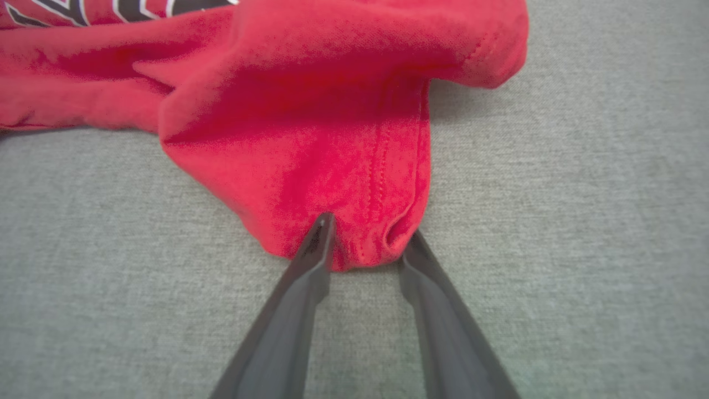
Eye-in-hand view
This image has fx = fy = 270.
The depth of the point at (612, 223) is 0.09 metres.
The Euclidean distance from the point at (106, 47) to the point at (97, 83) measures 0.02 metres.
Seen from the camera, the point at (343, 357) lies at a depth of 0.08 metres.
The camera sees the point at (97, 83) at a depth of 0.13 metres.
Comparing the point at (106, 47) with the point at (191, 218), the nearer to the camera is the point at (191, 218).
